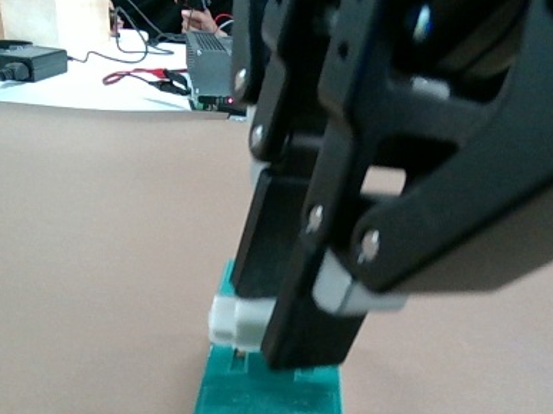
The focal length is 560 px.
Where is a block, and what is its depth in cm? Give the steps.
Pixel: (66, 19)
Edges: (3, 20), (109, 20)
Apparent span = 109 - 3 = 106 px
Physical span ≈ 17.5 cm
Depth = focal length · physical span / apparent span = 560 · 17.5 / 106 = 92.5 cm
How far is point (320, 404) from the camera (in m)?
0.156
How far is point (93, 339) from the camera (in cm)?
22.6
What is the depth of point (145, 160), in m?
0.438
